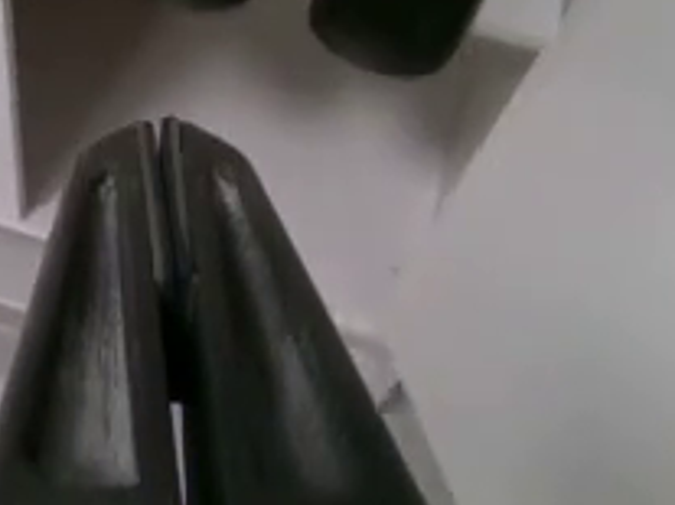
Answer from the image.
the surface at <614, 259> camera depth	51.2 centimeters
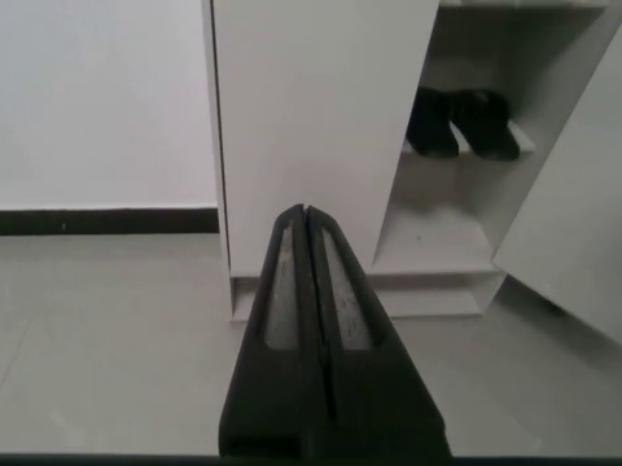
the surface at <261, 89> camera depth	56.2 centimeters
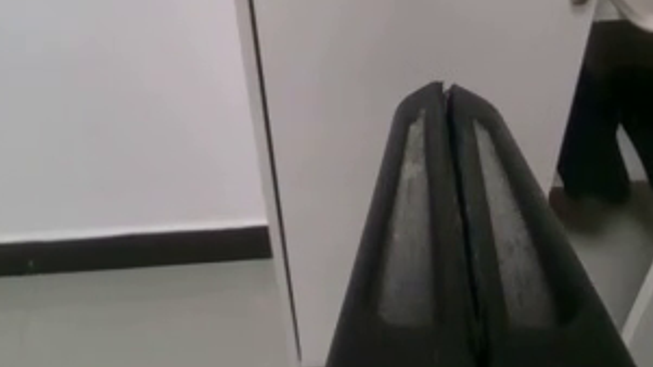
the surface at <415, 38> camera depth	55.5 centimeters
